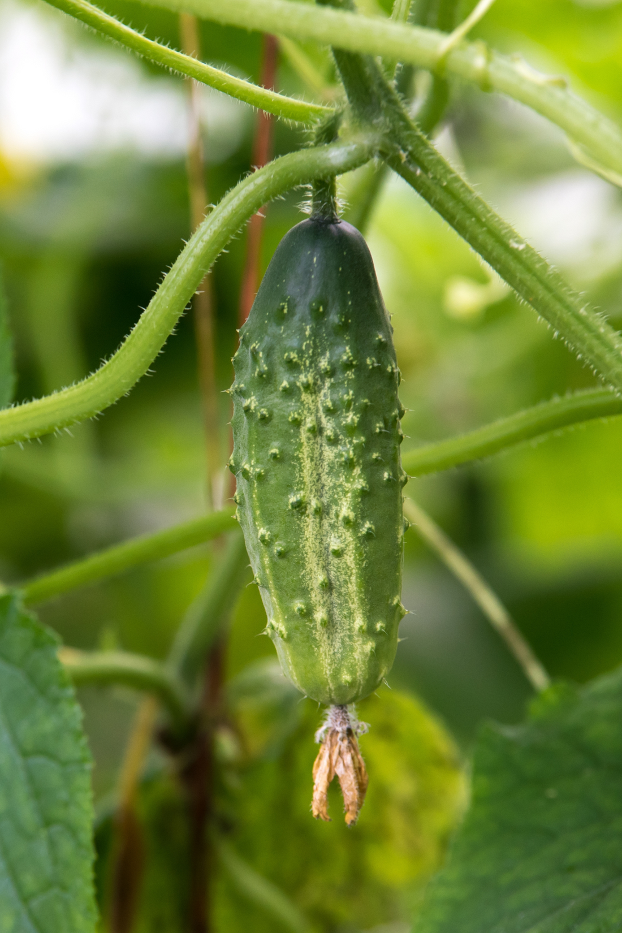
I'd like to know the width of the cucumber.
=> Best guess: 1.3 inches.
how long is the thing, the cucumber
=> 3.7 inches.
